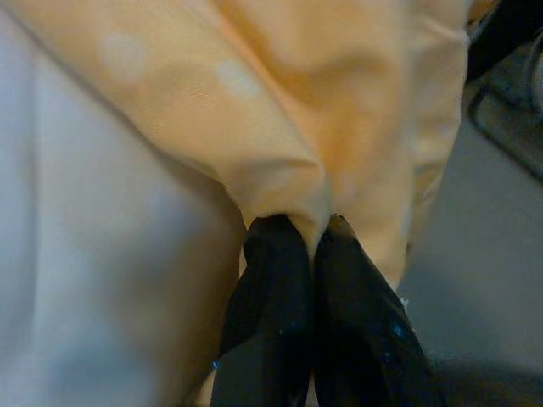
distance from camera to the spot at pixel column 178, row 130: 8 cm
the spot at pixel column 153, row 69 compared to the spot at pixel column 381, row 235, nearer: The spot at pixel column 153, row 69
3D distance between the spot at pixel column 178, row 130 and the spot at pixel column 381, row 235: 7 cm
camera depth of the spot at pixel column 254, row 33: 9 cm
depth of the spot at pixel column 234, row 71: 8 cm
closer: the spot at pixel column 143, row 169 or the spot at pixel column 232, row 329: The spot at pixel column 232, row 329
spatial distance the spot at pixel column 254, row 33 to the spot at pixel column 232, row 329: 7 cm
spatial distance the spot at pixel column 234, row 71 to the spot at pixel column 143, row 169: 3 cm
